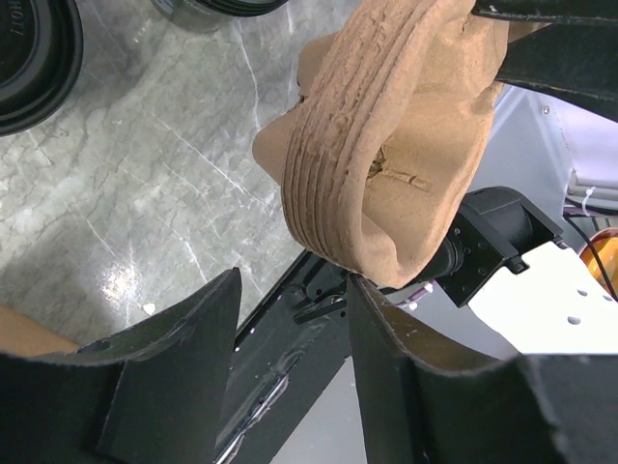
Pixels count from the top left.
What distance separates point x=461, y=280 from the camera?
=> 26.2 centimetres
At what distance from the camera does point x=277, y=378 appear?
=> 36.0 centimetres
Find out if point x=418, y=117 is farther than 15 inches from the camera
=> No
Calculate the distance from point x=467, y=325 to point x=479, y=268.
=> 27.9 centimetres
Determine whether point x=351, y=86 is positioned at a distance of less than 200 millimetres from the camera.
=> Yes
